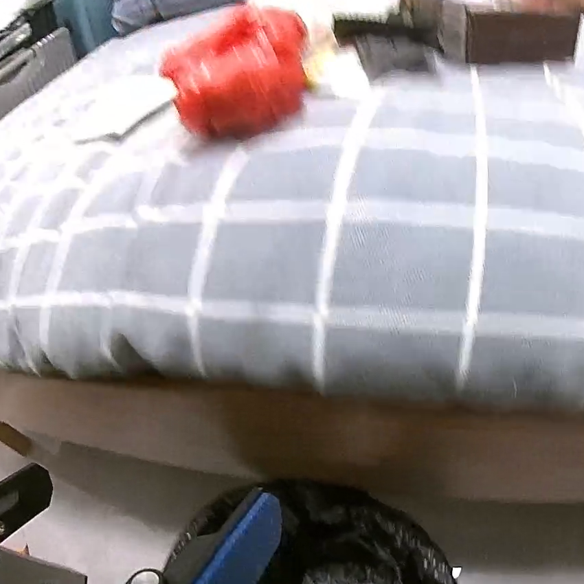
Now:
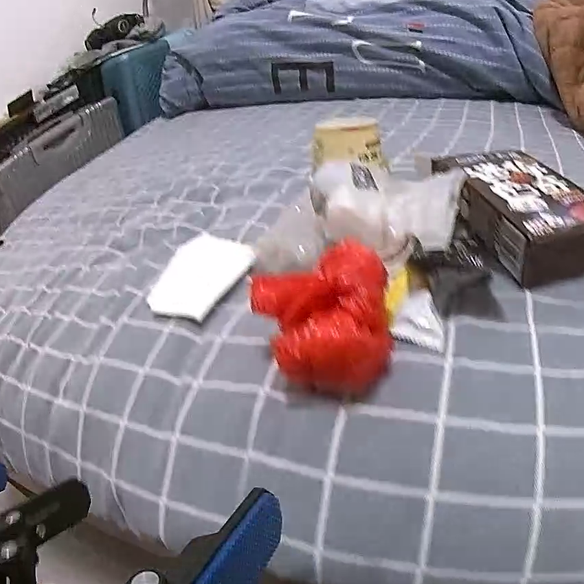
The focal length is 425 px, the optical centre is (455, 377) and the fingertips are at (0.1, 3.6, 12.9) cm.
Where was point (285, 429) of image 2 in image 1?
[178, 177]
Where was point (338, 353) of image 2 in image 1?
[238, 79]
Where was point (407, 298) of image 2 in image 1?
[331, 63]
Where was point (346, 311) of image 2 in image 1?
[251, 42]
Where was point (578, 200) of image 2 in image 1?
out of view
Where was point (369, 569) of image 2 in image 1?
[255, 325]
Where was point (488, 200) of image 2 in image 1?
out of view
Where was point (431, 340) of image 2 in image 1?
[355, 95]
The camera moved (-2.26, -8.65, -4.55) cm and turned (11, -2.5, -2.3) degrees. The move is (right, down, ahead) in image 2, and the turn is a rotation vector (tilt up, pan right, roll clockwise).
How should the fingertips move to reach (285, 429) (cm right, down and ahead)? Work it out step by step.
Same point in image 1: (178, 177)
Lens distortion: too large to triangulate
Estimated depth ≈ 20.4 cm
Right of the camera ≈ -8.7 cm
Down from the camera ≈ 2.6 cm
Offset = (right, down, depth) - fingertips = (-8.7, 2.6, 20.4) - (0.1, 3.6, 12.9) = (-8.8, -1.0, 7.5) cm
Between the fingers? no
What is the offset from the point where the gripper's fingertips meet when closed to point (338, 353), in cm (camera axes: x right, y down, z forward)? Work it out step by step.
Same point in image 1: (238, 79)
Lens distortion: too large to triangulate
Estimated depth ≈ 19.2 cm
Right of the camera = (x - centre x) × depth / focal length = (338 - 455) × 19.2 / 425 = -5.3 cm
Down from the camera = (y - centre y) × depth / focal length = (353 - 377) × 19.2 / 425 = -1.1 cm
Offset = (right, down, depth) - fingertips = (-5.3, -1.1, 19.2) - (0.1, 3.6, 12.9) = (-5.4, -4.7, 6.3) cm
Between the fingers? no
